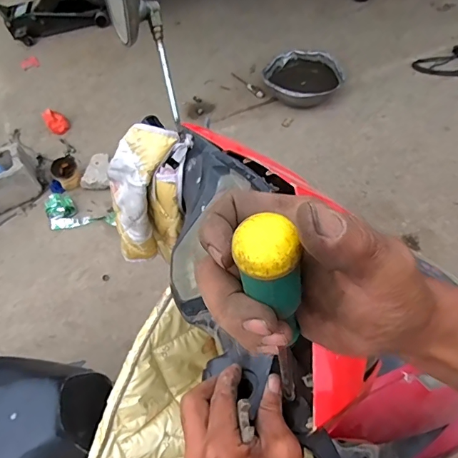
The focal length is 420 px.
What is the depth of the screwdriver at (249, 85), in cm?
175.2
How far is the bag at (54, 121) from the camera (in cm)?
178.3
